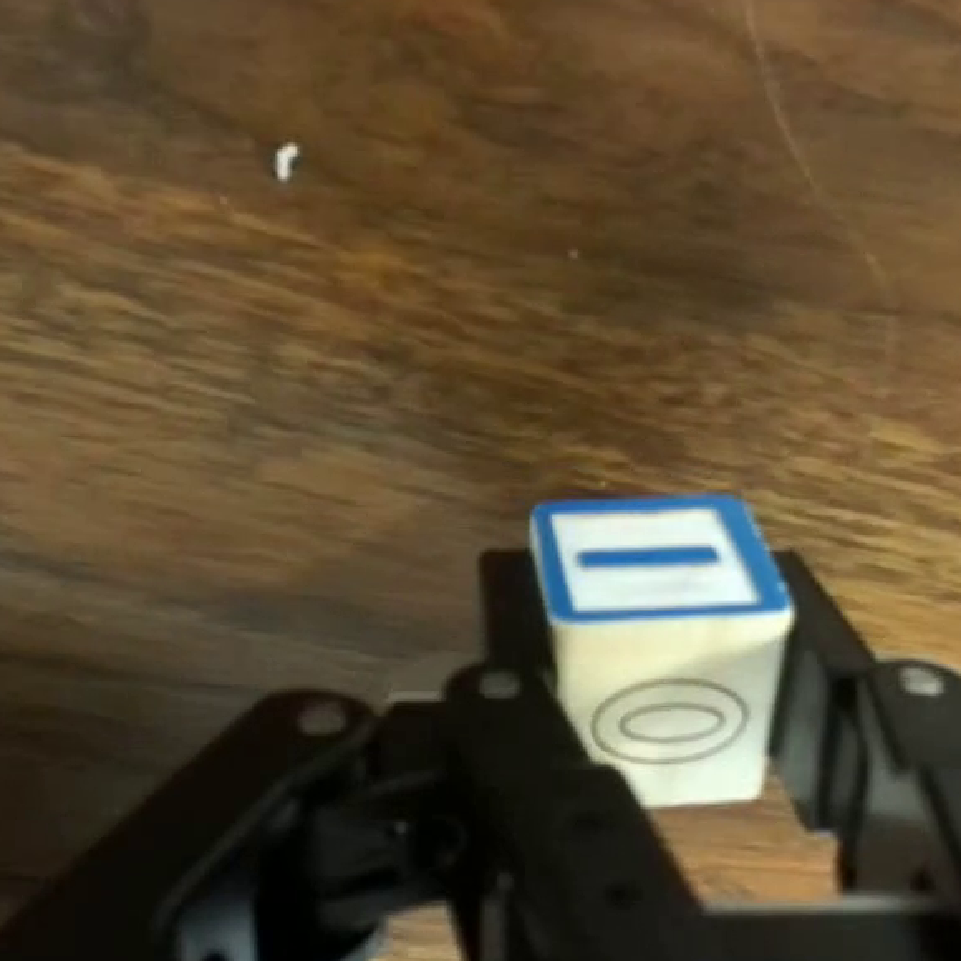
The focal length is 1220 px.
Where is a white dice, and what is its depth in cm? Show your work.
Pixel: (668, 714)
Edges: (657, 499), (676, 805)
Size in pixels = √((676 - 657)² + (805 - 499)²) = 307 px
Real size ≈ 3.9 cm
Depth = focal length × real size / size in pixels = 1220 × 3.9 / 307 = 15.5 cm
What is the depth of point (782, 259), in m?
0.17
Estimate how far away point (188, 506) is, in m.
0.19
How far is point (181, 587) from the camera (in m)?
0.20
